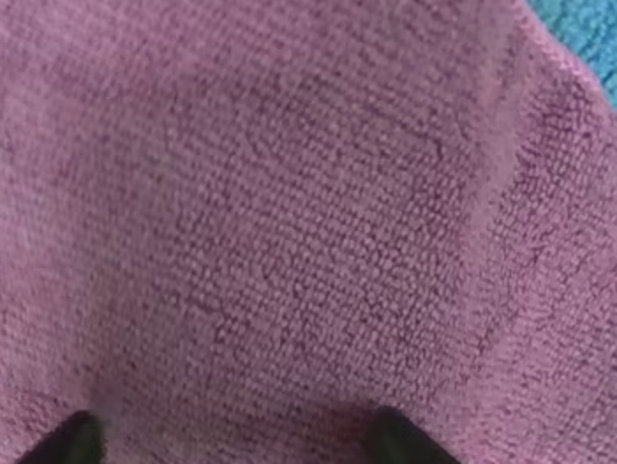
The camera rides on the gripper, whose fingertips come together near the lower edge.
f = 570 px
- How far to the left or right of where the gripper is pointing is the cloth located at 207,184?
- For the cloth located at 207,184: 0.3 cm to the left.
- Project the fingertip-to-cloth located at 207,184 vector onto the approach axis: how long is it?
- 1.6 cm from the fingertips.
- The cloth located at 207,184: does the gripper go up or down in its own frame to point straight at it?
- In the gripper frame, the vertical direction toward the cloth located at 207,184 is up.
